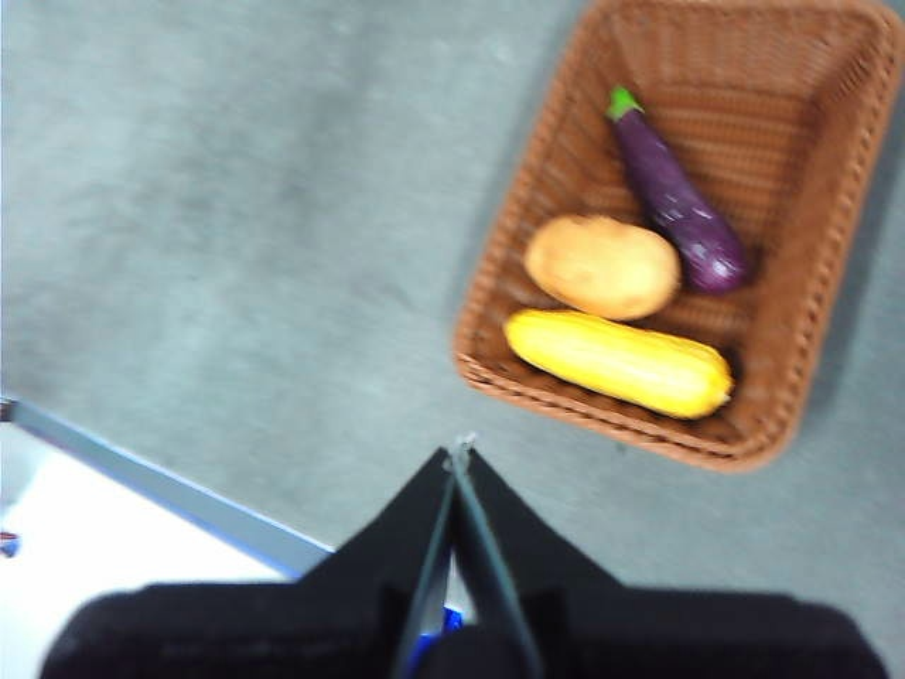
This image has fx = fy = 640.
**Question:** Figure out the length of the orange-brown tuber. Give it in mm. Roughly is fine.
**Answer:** about 93mm

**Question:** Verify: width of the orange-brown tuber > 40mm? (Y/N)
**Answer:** Y

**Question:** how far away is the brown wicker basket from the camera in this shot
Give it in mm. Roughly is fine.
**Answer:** about 444mm

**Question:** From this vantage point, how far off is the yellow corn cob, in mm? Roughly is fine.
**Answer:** about 364mm

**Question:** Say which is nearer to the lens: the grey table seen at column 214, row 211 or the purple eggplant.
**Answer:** the purple eggplant

